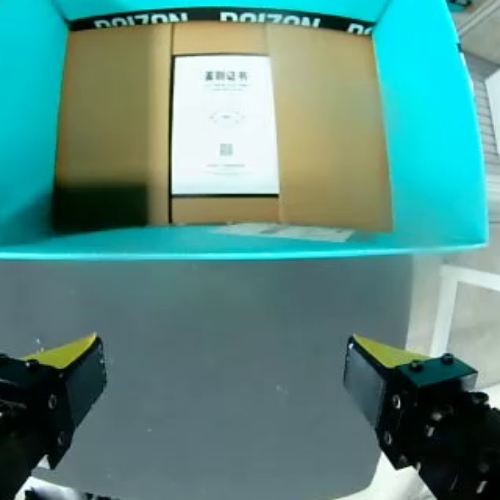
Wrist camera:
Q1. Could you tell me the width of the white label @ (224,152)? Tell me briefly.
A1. Somewhere near 112 millimetres.

